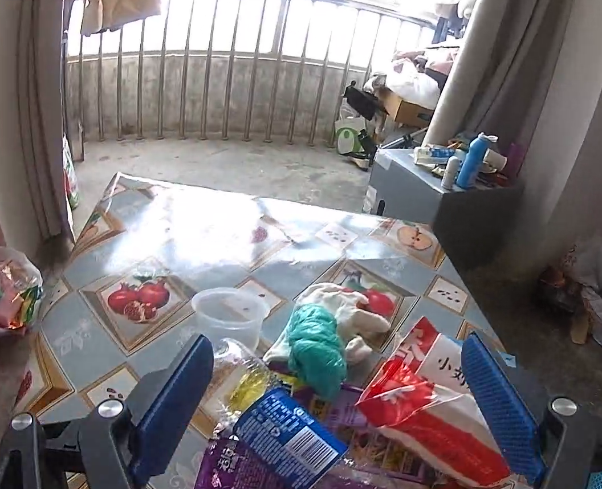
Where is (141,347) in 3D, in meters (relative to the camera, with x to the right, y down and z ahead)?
(-0.186, 0.117, 0.362)

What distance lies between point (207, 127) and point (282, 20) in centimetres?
86.3

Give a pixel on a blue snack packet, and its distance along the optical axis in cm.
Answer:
[292, 430], 24.1 cm

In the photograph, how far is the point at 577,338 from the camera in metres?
1.073

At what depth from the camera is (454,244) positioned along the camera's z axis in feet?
3.983

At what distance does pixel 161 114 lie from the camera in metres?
2.125

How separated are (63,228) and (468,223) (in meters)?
1.605

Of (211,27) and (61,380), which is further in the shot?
(211,27)

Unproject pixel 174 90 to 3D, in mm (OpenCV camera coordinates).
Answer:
(-855, -999, 2049)

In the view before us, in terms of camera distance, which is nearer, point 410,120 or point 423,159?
point 423,159

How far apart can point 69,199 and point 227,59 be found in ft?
4.247

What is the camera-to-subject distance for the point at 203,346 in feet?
0.353

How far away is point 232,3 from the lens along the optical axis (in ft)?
5.791

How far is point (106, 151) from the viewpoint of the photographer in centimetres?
197.1

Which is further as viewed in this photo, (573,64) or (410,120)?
(410,120)

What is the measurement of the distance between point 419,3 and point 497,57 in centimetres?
111.0

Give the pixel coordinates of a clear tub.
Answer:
(229, 313)

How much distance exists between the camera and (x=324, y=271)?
51.8 centimetres

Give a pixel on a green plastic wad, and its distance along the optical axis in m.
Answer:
(317, 345), 0.311 m

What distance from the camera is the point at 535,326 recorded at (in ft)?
3.714

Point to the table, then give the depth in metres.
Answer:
[155,225], 0.558 metres
